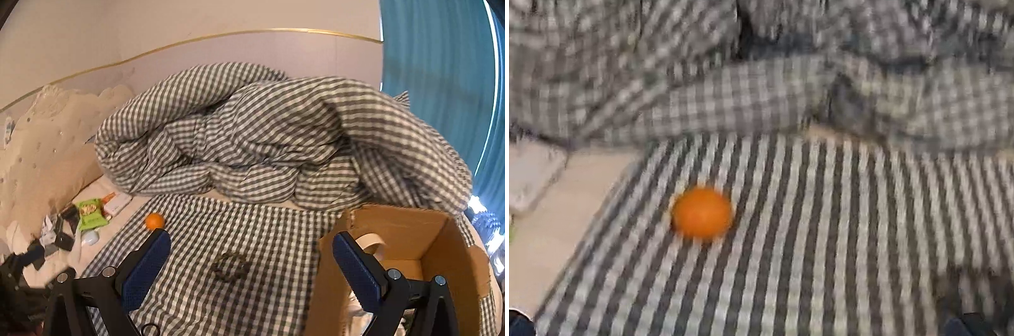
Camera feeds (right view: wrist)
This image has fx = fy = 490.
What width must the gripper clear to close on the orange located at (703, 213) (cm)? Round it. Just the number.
6

